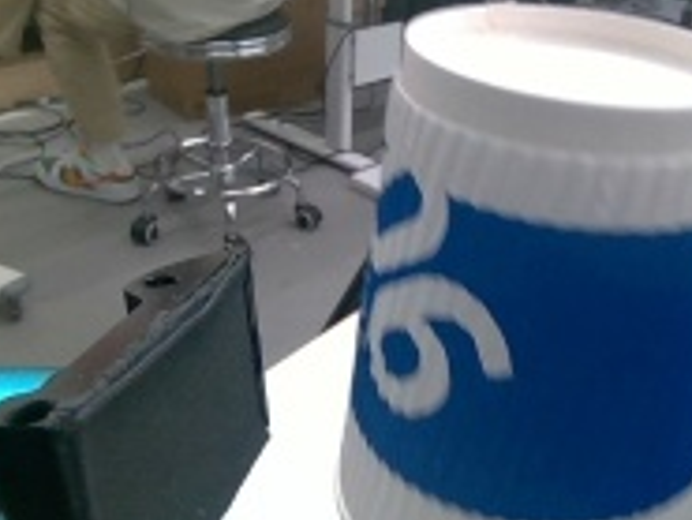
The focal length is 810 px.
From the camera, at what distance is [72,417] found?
2.65 inches

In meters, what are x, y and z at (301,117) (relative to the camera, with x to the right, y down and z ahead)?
(-0.126, -0.440, 2.624)

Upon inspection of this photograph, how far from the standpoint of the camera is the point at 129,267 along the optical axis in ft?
6.171

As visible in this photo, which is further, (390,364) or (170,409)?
(390,364)

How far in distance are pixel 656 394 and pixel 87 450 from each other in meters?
0.084

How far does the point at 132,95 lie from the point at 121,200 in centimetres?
72.3

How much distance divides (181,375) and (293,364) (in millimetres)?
487

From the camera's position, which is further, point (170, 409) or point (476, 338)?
point (476, 338)

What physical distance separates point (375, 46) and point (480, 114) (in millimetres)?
2199

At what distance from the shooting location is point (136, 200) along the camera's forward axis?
84.63 inches

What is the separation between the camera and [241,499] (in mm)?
461

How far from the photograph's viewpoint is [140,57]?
108.32 inches

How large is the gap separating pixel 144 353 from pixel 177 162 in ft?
6.827

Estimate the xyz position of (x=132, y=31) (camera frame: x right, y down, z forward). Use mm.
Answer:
(-425, -470, 1818)

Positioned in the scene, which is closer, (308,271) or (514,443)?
(514,443)

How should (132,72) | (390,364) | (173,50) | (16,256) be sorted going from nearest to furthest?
(390,364) < (173,50) < (16,256) < (132,72)

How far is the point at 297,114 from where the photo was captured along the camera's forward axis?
264.1cm

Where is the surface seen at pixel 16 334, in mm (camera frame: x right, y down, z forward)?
(-597, 142, 1669)

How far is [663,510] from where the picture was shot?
5.10 inches

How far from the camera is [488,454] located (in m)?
0.124

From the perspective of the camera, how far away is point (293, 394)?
0.536m

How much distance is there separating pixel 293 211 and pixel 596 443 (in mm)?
1998

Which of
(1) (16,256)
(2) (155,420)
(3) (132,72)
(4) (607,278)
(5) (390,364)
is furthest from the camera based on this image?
(3) (132,72)
